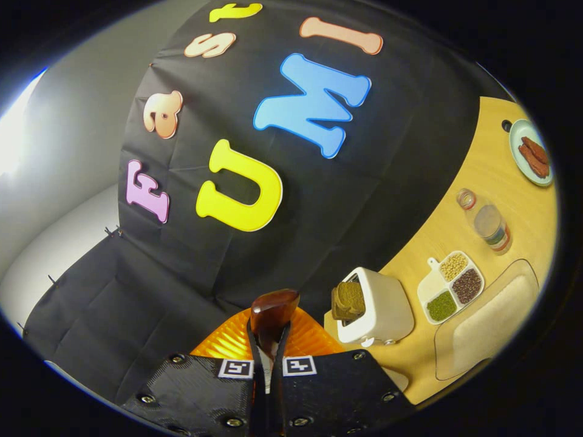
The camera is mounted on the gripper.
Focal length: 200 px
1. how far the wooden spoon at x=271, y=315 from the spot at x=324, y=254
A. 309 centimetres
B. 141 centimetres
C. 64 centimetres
C
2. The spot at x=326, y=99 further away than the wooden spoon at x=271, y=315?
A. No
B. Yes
B
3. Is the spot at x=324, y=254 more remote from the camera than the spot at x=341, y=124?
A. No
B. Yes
B
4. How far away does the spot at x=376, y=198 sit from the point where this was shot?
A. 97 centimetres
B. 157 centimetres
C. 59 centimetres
C
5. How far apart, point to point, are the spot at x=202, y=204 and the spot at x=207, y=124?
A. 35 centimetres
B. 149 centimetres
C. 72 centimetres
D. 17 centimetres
A
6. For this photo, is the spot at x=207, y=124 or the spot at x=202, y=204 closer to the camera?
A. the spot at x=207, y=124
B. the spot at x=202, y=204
A
